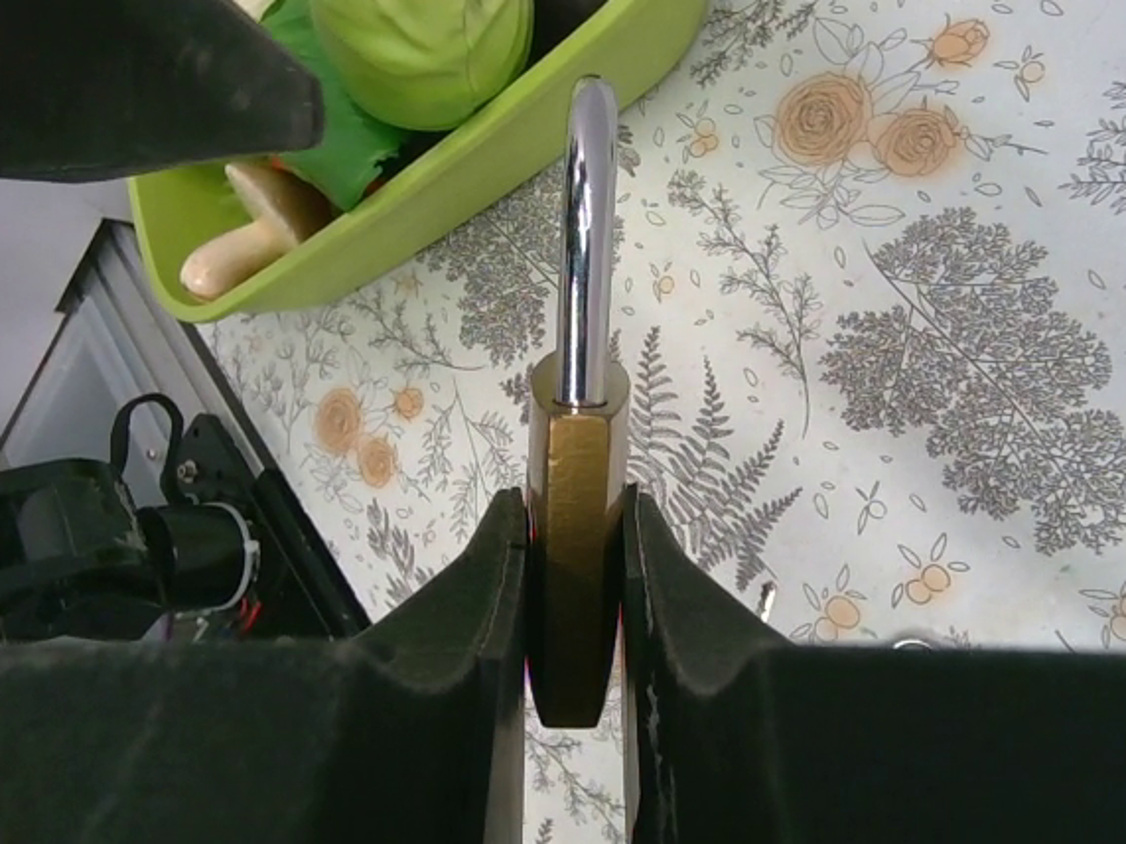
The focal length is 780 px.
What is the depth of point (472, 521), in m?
0.39
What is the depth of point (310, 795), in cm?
3.3
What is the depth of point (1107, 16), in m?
0.27
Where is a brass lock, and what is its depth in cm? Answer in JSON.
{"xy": [576, 470], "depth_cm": 11.0}
